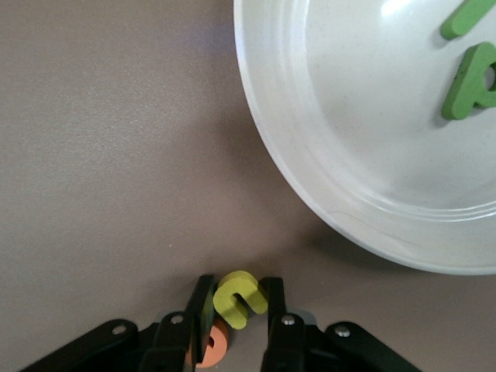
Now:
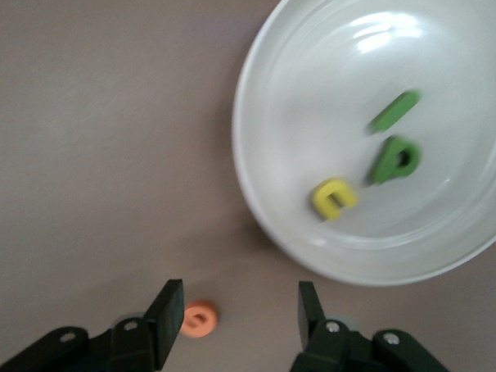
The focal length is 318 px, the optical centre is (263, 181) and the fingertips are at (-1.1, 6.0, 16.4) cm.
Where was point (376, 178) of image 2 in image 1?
[454, 111]
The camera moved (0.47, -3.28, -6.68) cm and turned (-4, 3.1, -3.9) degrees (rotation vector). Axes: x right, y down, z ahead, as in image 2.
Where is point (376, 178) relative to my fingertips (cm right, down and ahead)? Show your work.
Match in image 1: (454, 111)
Lens distortion: small
Corrected for the turn = (454, 111) rotated by (4, -3.1, 3.9) degrees = (439, 102)
Parallax in y = 102 - 178 = -76 px
Pixels from centre = 102 - 181 = -79 px
Depth = (focal length * move down - pixels from centre * move ahead) / parallax = (318 * (-3.28) - (-79) * (-6.68)) / (-76) = (-1043.04 - 527.72) / (-76) = -1570.76 / (-76) = 20.7 cm
Right of the camera = (x - centre x) * depth / focal length = (376 - 263) * 20.7 / 318 = 7.4 cm
Down from the camera = (y - centre y) * depth / focal length = (178 - 181) * 20.7 / 318 = -0.2 cm
From the fingertips = (right, down, depth) - fingertips = (7.4, -0.2, 20.7) - (-1.1, 6.0, 16.4) = (8.5, -6.2, 4.3) cm
Is that point where the fingertips would close? no
